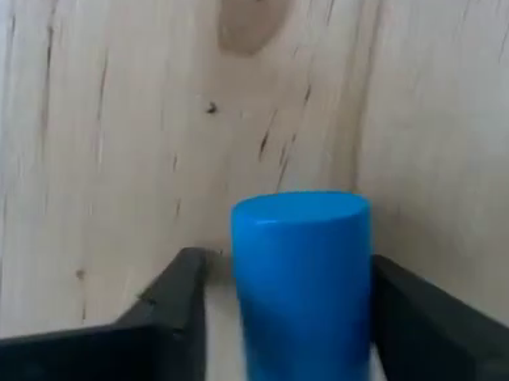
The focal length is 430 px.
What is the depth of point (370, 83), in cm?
10.6
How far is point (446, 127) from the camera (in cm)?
10.8
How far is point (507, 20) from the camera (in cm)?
10.2
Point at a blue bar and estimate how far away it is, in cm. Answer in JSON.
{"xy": [299, 231], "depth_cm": 8.1}
